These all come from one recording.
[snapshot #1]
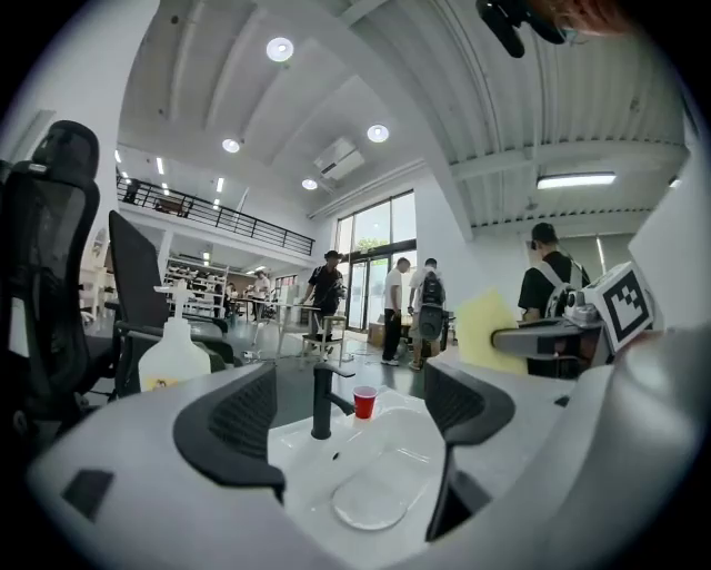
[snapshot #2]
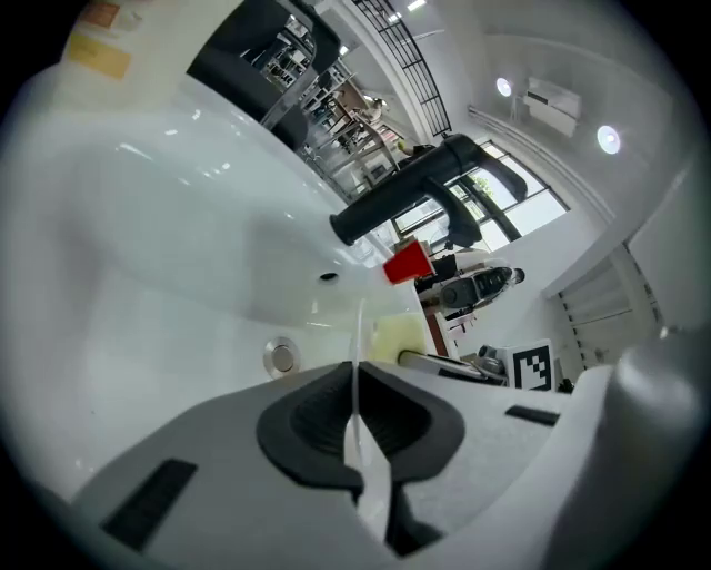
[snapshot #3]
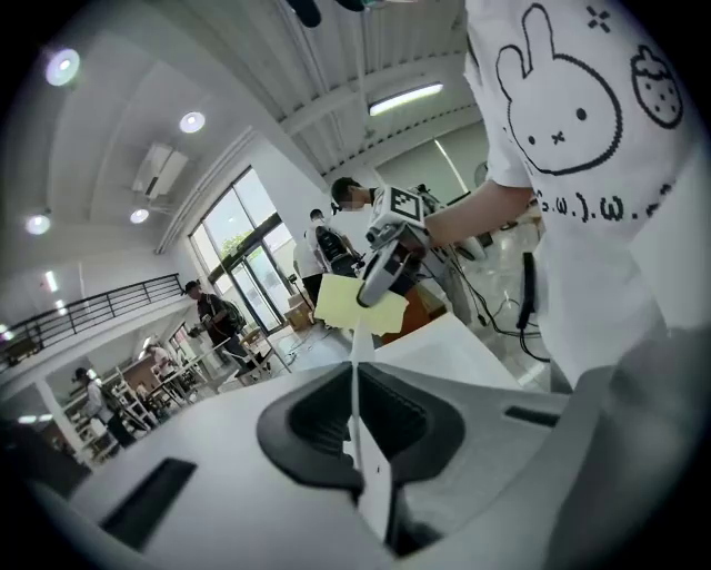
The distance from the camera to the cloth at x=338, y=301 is 0.2 meters.
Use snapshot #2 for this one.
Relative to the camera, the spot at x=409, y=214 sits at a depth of 4.8 meters.
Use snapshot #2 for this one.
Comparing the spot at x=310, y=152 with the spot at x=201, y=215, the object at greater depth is the spot at x=310, y=152.
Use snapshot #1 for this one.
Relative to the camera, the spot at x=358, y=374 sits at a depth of 2.0 meters.
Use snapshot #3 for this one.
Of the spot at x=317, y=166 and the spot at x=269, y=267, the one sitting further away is the spot at x=269, y=267.
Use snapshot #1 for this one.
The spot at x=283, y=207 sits 6.1 meters from the camera.
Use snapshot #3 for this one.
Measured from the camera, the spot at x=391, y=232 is 0.2 meters away.
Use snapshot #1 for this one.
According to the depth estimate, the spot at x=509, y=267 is 2.6 meters from the camera.
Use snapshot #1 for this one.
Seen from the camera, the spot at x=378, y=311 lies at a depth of 4.9 meters.
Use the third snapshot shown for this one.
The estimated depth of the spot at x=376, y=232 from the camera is 0.3 meters.
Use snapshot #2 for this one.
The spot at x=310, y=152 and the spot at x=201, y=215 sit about 2.3 meters from each other.
